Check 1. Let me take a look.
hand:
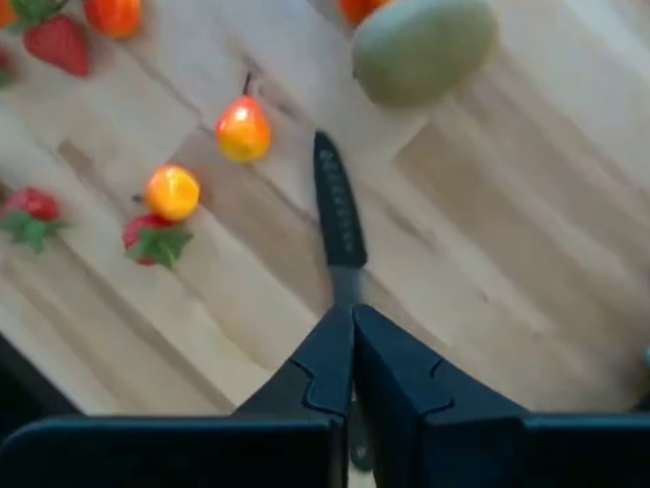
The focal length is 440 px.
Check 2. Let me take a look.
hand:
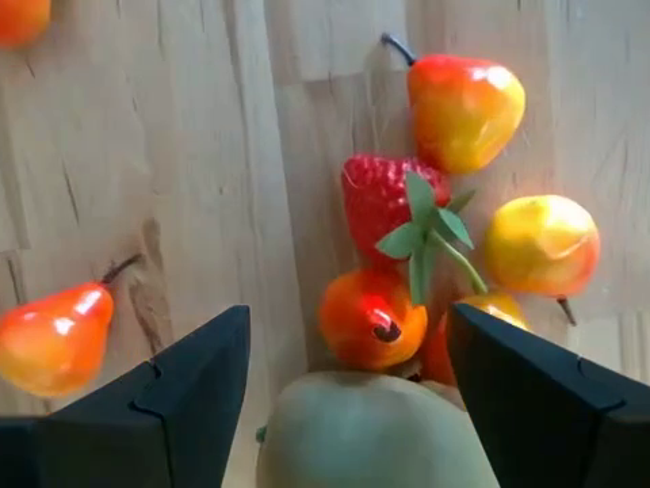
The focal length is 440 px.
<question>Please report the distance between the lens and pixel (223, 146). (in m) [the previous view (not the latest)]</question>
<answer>0.246m</answer>
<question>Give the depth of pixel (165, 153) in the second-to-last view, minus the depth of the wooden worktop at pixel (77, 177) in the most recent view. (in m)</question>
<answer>0.131m</answer>
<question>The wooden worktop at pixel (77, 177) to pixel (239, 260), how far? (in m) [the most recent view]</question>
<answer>0.059m</answer>
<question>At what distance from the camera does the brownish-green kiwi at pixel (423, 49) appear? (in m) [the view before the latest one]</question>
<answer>0.195m</answer>
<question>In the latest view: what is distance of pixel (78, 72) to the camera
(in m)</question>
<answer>0.139m</answer>
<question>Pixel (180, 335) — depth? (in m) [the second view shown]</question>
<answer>0.147m</answer>
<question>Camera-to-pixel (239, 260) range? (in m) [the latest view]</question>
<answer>0.145m</answer>
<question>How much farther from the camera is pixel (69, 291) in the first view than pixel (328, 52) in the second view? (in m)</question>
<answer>0.164m</answer>
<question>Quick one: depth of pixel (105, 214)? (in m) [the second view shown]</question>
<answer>0.143m</answer>
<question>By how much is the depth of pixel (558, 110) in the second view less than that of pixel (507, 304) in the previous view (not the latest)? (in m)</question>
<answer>0.121m</answer>
